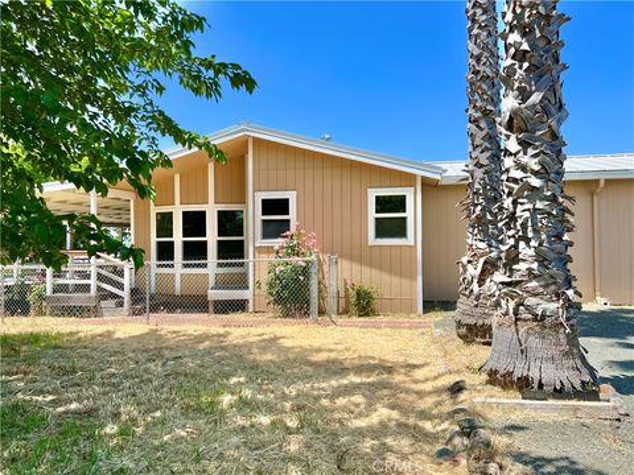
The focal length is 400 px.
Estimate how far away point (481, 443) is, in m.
2.53
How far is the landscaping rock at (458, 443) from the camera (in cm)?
265.6
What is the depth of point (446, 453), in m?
2.56
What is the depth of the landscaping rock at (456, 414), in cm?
317.0
